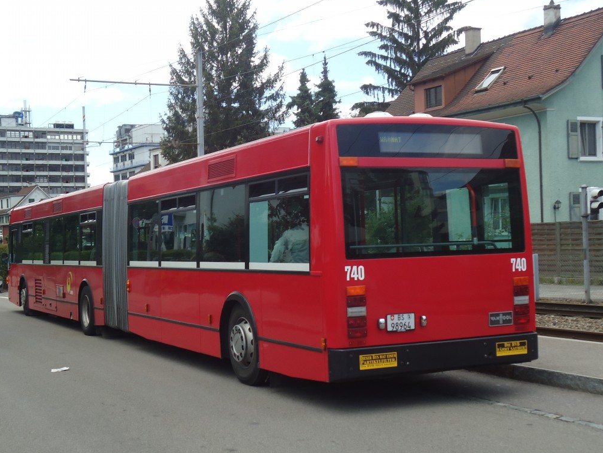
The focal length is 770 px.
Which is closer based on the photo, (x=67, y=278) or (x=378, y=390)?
(x=378, y=390)

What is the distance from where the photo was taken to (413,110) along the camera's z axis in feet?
126

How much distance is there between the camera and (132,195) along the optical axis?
42.7 feet

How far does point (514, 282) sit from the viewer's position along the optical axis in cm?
809

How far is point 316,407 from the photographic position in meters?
7.72

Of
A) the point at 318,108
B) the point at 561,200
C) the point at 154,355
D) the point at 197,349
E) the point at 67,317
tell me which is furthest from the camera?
the point at 318,108

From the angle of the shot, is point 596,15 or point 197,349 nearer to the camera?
point 197,349

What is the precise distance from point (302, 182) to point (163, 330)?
15.4ft

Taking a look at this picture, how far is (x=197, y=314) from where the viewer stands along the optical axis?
10.2 meters

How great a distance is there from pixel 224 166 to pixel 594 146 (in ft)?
88.4

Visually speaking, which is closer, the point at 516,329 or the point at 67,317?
the point at 516,329

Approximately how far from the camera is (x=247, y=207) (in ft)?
29.2

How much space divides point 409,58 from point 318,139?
136 ft

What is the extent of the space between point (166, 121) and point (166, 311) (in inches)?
1606

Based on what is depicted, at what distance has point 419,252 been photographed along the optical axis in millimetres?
7626

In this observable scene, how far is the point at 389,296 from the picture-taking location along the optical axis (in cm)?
738

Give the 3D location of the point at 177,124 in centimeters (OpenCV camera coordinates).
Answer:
(-811, -669, 5052)

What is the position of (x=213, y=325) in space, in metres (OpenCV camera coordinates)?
(-1.11, 1.25, 9.71)

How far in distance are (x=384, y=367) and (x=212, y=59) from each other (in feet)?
151

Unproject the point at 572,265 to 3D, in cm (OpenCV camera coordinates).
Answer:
(919, 134, 2638)

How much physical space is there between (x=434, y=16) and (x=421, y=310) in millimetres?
42698

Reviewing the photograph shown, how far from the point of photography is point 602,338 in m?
11.9

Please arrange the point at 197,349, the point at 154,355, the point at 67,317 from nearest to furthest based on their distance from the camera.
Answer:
the point at 197,349 → the point at 154,355 → the point at 67,317
